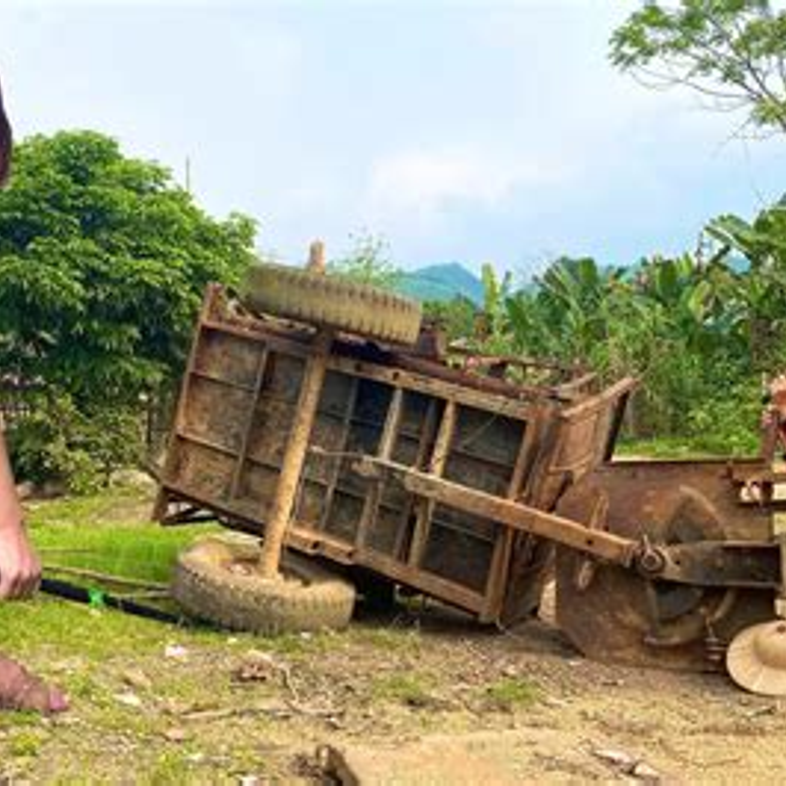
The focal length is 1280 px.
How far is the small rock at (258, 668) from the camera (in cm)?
523.2
